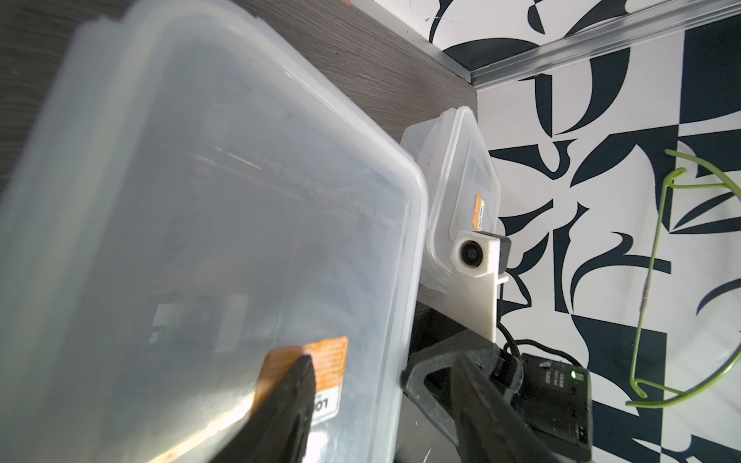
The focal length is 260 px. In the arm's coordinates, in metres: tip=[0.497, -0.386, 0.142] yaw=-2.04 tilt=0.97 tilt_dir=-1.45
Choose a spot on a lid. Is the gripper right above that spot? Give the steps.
Lid: pixel (456, 164)
Where the gripper would land: (335, 349)
Offset right in the image ≈ 0.179 m
Offset up in the image ≈ 0.107 m
Image right, in the arm's axes = (cos(yaw), sin(yaw)) = (cos(-2.04), sin(-2.04)) = (-0.452, -0.892)
Image up, in the arm's axes = (-sin(yaw), cos(yaw)) = (0.892, -0.452)
Move = offset right * image right + offset up * image up = 0.179 * (-0.452, -0.892) + 0.107 * (0.892, -0.452) = (0.015, -0.208) m
New position = tip + move = (0.497, -0.386) + (0.015, -0.208) = (0.512, -0.594) m
Length of the move = sqrt(0.015^2 + (-0.208)^2) = 0.209 m
Lined up (within 0.02 m)? 0.209 >= 0.02, so no
